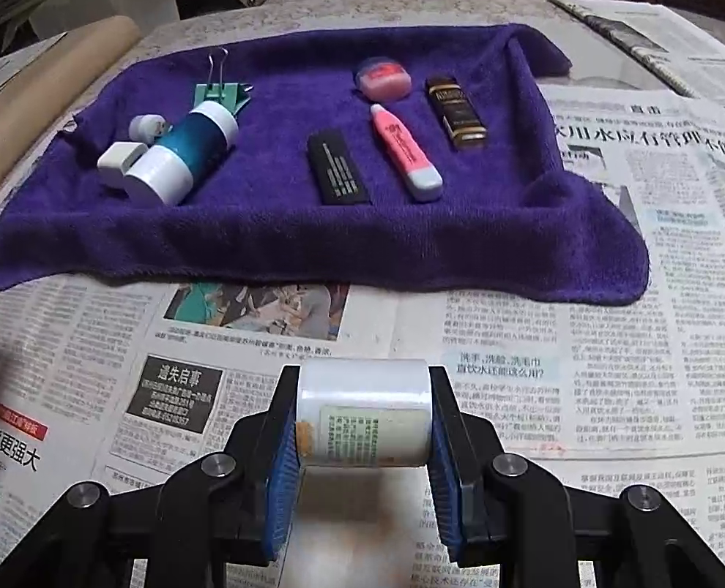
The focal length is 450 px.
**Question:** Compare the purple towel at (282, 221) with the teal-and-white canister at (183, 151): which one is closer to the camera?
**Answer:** the purple towel

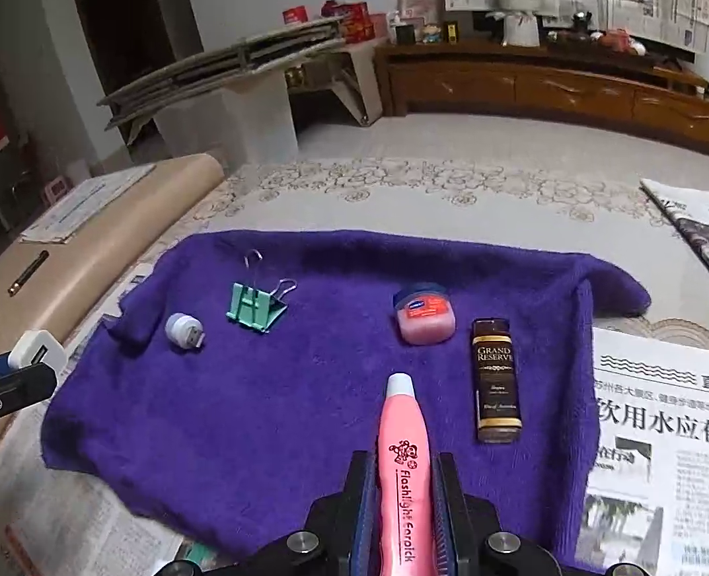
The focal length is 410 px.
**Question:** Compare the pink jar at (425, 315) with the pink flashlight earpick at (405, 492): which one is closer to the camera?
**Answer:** the pink flashlight earpick

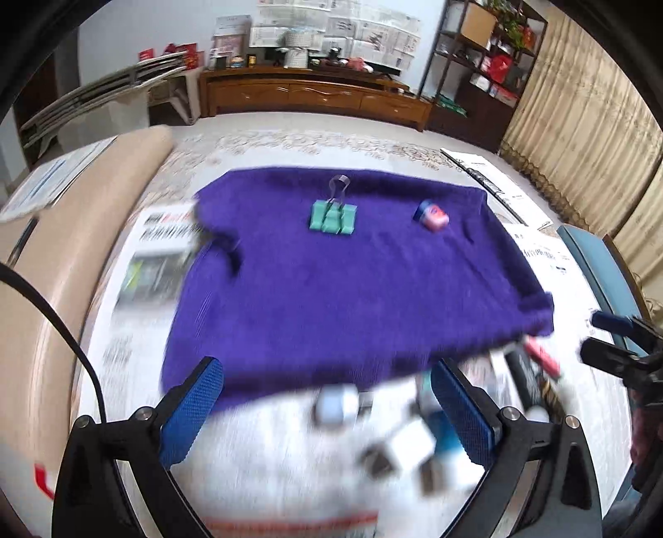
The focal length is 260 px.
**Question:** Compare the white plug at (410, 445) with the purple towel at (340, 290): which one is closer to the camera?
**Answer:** the white plug

